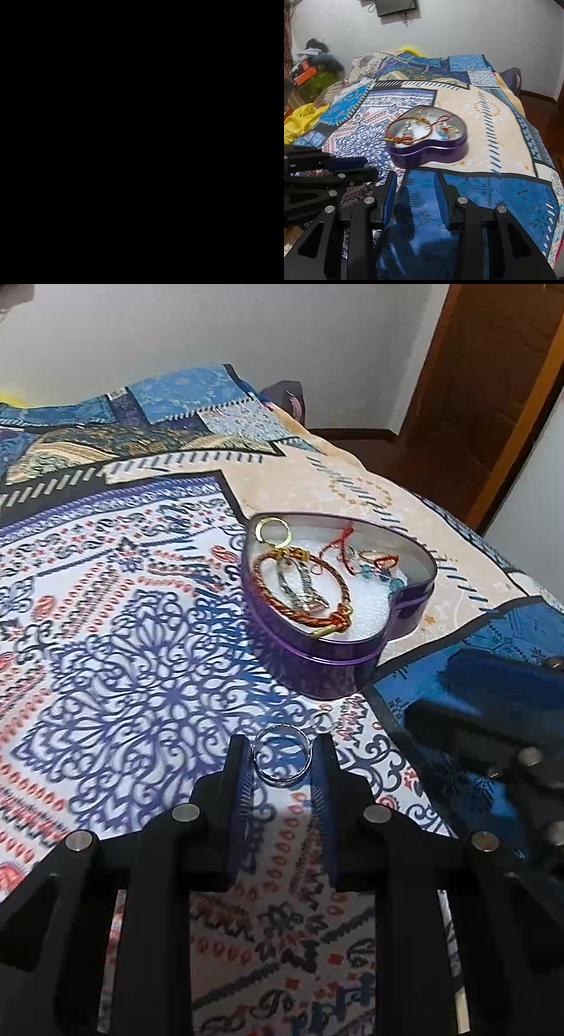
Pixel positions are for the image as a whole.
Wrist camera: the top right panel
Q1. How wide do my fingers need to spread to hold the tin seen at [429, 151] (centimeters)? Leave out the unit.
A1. 9.4

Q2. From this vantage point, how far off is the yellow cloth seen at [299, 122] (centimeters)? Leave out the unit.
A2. 47.4

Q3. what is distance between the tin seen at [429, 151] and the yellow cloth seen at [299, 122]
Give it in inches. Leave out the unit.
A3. 26.5

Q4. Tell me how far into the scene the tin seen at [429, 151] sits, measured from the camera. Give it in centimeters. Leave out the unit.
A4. 14.7

